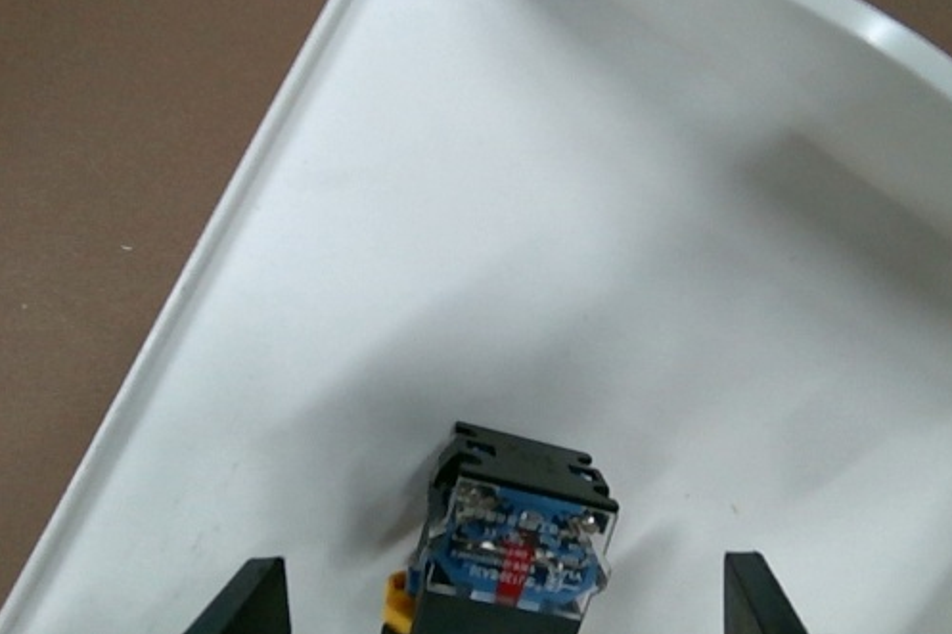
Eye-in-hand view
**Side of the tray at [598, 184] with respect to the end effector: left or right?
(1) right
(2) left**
1

